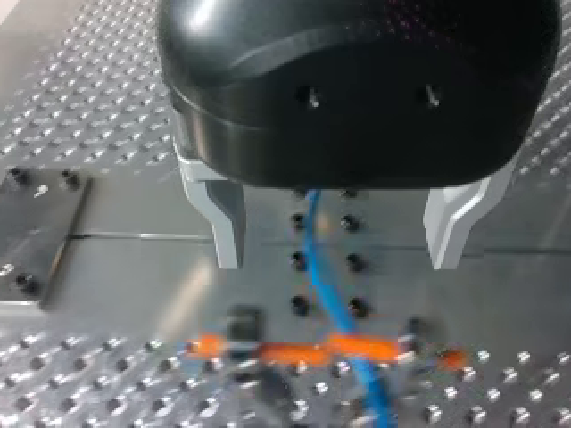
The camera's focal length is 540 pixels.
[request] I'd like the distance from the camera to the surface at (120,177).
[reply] 13.6 in
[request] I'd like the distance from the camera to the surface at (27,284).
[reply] 10.8 in
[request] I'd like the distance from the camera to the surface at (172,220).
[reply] 12.6 in
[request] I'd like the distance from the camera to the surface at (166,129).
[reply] 15.0 in
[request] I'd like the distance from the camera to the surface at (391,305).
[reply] 11.1 in
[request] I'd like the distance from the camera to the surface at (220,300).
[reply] 11.1 in
